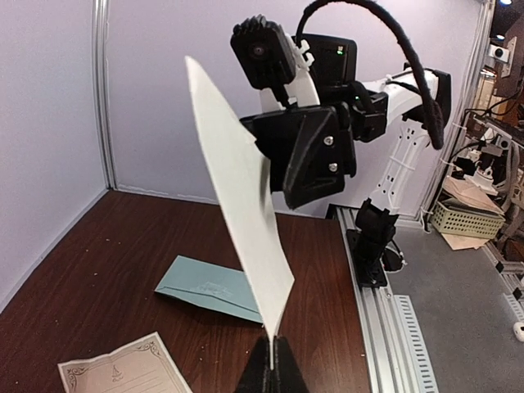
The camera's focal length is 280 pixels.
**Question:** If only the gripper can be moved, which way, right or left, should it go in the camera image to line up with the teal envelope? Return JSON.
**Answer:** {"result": "left"}

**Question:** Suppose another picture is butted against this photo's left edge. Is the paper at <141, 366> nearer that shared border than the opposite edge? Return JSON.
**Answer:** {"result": "yes"}

